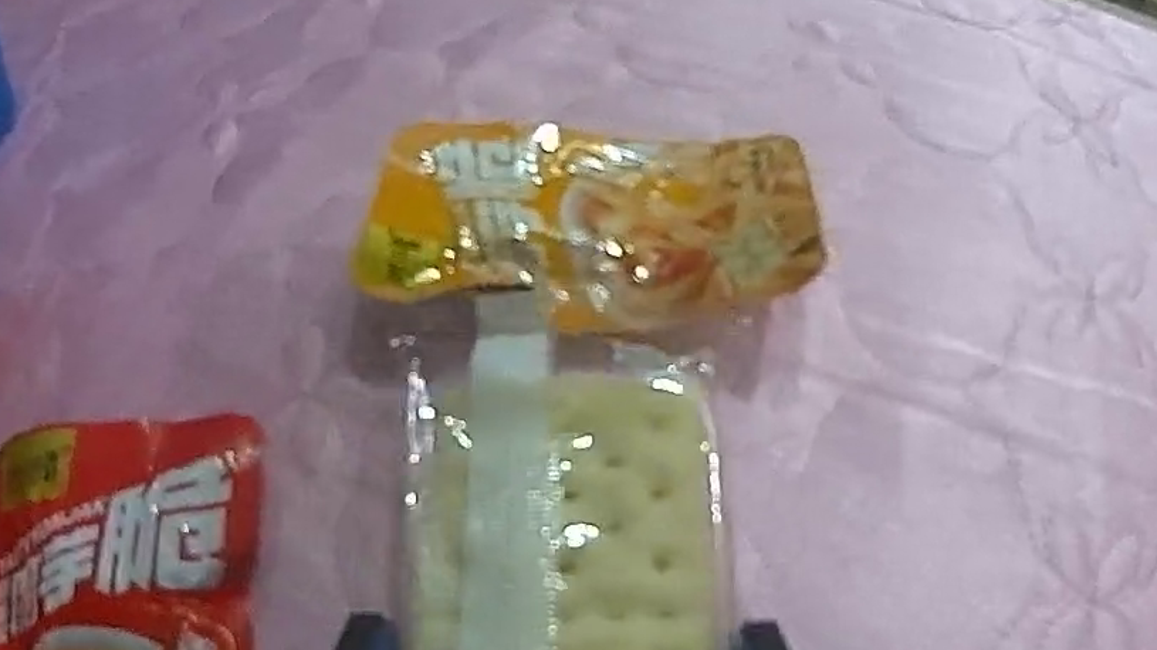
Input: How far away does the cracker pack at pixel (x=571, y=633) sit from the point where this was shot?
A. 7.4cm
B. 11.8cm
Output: B.
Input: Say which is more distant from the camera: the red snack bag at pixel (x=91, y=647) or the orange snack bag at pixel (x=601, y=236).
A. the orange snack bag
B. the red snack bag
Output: A.
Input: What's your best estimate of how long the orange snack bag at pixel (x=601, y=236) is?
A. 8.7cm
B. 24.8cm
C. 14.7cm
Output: A.
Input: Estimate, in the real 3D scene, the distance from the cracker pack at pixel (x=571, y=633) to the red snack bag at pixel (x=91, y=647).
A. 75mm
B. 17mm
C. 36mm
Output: A.
